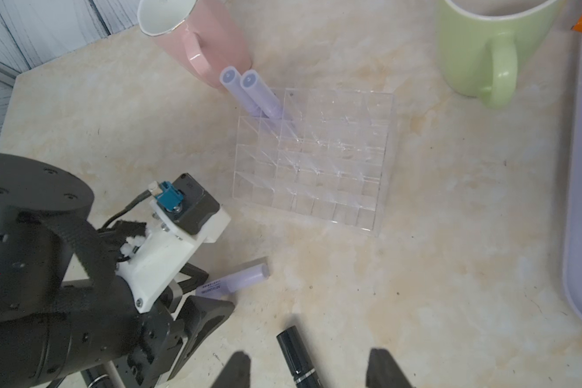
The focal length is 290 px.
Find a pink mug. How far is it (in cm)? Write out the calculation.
Pixel: (199, 29)
Endpoints: (165, 50), (224, 5)
Span in pixels = sqrt((224 - 165)**2 + (50 - 5)**2) = 74 px
Physical span ~ 7.4 cm
Distance = focal length * physical span / span in pixels = 290 * 7.4 / 74 = 29.0 cm
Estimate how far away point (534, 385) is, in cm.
21.0
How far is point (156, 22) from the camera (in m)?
0.317
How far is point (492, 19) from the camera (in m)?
0.185
